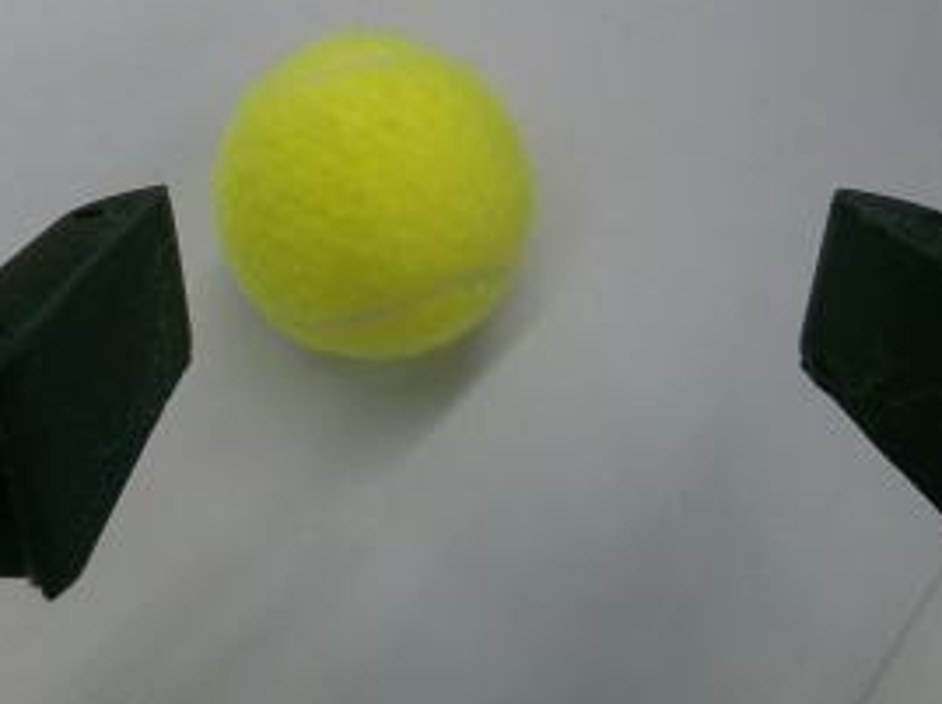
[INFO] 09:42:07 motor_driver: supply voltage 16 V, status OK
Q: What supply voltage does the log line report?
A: 16 V
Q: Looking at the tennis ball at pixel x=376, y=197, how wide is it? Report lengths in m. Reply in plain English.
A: It measures about 0.062 m.
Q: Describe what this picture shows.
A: A bright yellow-green tennis ball rests on a plain light grey surface, between the two open dark jaws of a gripper.
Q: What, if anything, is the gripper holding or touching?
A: Nothing; its jaws are open
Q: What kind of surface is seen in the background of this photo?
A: It is a plain, smooth, light grey or whitish surface.
